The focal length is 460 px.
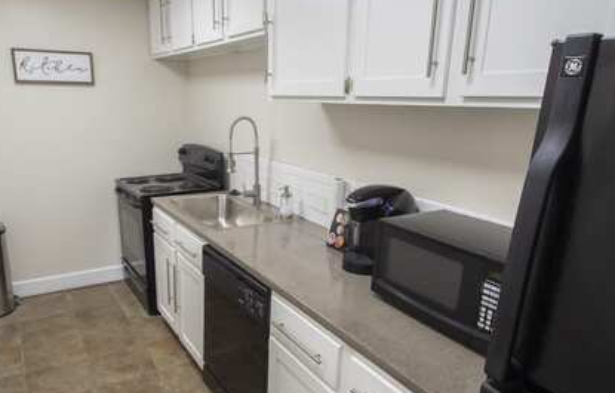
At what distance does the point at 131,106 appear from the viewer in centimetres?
369

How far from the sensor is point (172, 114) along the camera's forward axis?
389 centimetres

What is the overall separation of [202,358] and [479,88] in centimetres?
191

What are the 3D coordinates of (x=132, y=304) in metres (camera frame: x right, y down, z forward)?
(-1.37, 0.85, 3.41)

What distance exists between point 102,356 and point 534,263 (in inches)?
106

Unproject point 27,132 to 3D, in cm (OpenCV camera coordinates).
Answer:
(-212, -48, 328)

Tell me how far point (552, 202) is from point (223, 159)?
2.81 meters

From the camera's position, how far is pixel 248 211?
291 centimetres

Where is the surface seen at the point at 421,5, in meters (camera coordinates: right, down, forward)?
(0.34, -0.57, 1.47)

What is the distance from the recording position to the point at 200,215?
3.05 metres

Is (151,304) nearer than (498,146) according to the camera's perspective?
No

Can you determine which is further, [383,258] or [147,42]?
[147,42]

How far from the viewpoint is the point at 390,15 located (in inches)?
62.1

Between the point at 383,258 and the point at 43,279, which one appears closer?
the point at 383,258

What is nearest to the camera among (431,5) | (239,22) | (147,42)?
(431,5)

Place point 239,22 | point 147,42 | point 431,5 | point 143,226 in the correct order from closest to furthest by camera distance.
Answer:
point 431,5 → point 239,22 → point 143,226 → point 147,42

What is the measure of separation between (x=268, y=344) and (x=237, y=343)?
0.28 m

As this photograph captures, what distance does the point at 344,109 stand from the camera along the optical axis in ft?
7.62

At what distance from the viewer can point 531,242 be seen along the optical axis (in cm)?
74

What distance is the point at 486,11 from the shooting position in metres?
1.31

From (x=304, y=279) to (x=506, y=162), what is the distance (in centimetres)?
80

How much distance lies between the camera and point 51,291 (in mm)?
3542

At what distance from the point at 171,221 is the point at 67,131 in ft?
4.87
